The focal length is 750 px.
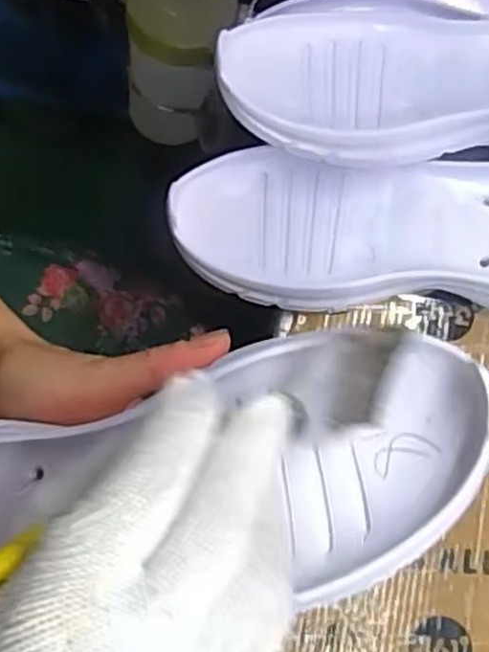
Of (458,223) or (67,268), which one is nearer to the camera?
(458,223)

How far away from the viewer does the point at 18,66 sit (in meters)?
1.080

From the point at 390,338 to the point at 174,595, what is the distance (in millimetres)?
124

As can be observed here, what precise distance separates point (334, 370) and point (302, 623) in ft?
0.660

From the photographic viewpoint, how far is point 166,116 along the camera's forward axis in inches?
21.94

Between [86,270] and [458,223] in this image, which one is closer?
[458,223]

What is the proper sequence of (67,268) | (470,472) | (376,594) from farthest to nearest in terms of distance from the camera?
1. (67,268)
2. (376,594)
3. (470,472)

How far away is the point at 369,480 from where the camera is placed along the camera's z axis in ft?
0.900

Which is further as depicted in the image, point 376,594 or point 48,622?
point 376,594

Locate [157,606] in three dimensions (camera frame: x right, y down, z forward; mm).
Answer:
(-22, 71, 190)

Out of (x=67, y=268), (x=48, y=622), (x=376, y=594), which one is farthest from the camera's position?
(x=67, y=268)

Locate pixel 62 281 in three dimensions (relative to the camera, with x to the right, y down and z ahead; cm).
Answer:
(-13.5, -3.4, 55.5)

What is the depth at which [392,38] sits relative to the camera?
0.436 metres

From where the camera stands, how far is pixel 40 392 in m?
0.304

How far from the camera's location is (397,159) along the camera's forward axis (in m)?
0.408

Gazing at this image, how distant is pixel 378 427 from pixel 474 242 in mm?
190

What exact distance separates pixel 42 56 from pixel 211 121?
602mm

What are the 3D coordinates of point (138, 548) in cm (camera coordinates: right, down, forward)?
(-2.8, 5.8, 19.6)

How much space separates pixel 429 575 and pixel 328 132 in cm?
24.5

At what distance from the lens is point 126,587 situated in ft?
0.623

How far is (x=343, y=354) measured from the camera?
0.871 ft

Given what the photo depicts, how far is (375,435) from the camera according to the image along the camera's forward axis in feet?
0.914

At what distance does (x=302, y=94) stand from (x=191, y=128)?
6.85 inches
